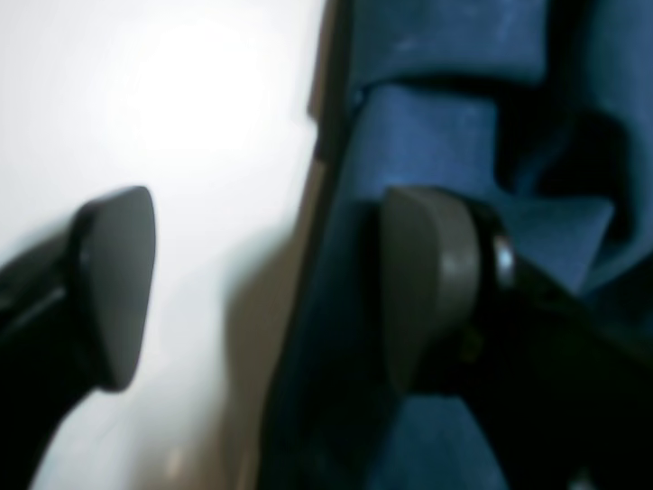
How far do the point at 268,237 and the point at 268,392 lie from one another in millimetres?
40

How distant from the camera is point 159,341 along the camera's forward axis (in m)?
0.114

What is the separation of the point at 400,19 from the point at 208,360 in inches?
3.88

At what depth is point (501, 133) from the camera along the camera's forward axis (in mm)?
149

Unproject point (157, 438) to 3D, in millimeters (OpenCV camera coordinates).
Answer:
(-41, 46, 114)

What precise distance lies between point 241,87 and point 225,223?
0.035 metres

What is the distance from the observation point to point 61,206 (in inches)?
4.05

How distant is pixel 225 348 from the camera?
0.123 m

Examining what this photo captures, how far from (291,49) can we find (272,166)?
0.032 metres

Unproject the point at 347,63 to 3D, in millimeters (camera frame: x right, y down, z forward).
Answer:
(5, -51, 140)

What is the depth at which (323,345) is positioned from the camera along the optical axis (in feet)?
0.378

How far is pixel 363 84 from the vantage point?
0.416 feet

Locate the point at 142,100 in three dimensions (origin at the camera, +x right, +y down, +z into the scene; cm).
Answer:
(-4.4, -3.4, 11.2)

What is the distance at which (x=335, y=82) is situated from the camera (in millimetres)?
138

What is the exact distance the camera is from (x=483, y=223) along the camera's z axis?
0.085 meters

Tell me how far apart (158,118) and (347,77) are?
5.6 centimetres

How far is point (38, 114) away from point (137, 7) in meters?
0.035

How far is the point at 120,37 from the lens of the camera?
0.109 metres
